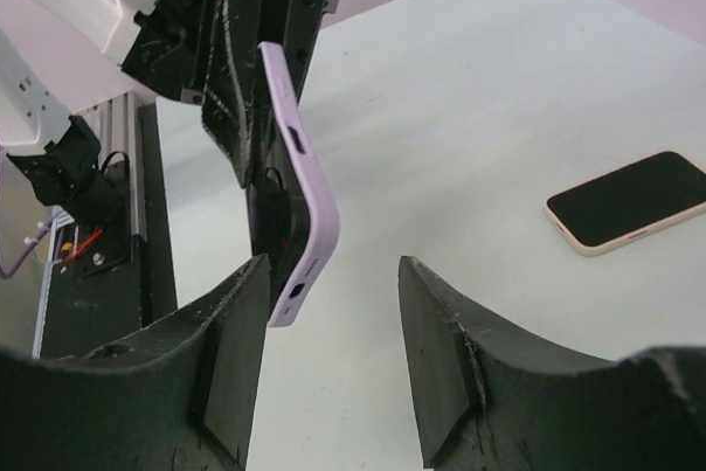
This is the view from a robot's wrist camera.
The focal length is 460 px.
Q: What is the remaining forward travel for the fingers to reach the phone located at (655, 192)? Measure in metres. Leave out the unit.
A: 0.206
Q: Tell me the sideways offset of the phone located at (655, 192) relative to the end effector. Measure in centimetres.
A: right 30.5
